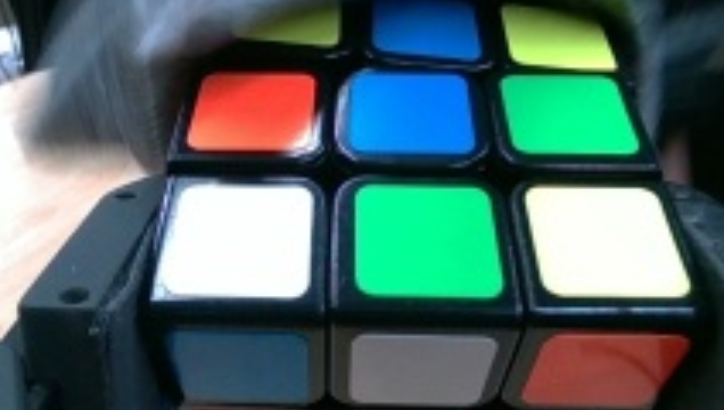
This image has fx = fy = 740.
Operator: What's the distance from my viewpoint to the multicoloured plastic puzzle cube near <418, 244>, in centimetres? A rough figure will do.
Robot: Looks like 8 cm.
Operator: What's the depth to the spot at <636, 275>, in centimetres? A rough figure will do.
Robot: Looks like 8 cm.
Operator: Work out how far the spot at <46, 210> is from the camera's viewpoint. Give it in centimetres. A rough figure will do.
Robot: The depth is 41 cm.
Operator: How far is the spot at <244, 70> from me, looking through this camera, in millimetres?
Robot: The camera is 100 mm from the spot at <244, 70>.
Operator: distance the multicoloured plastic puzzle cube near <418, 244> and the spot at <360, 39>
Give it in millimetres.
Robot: My estimate is 36 mm.
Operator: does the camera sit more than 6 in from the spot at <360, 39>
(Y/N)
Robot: N.
